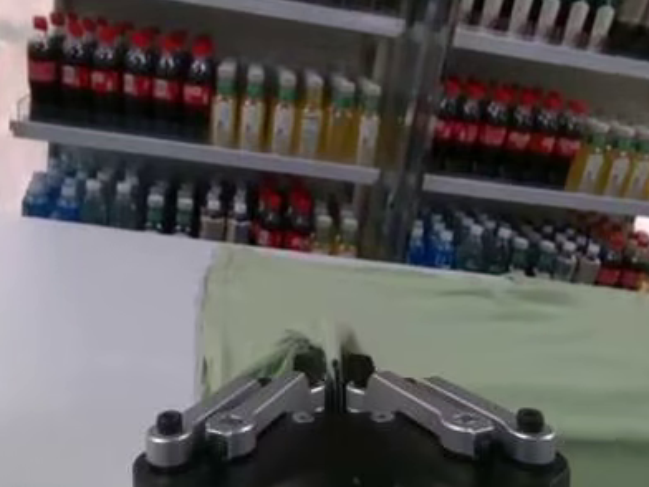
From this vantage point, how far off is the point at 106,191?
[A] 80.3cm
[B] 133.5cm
B
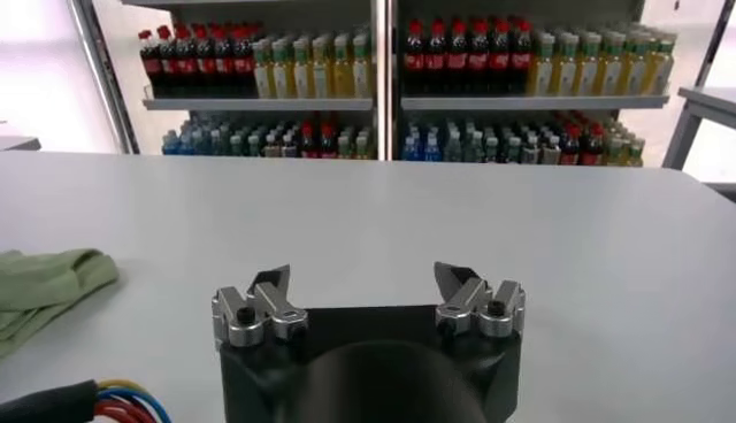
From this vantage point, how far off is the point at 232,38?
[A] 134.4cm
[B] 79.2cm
A
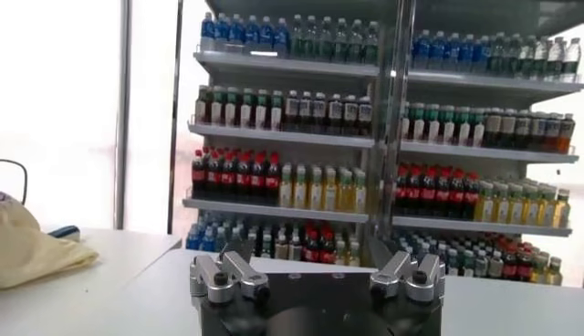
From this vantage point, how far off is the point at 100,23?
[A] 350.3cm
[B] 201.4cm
B
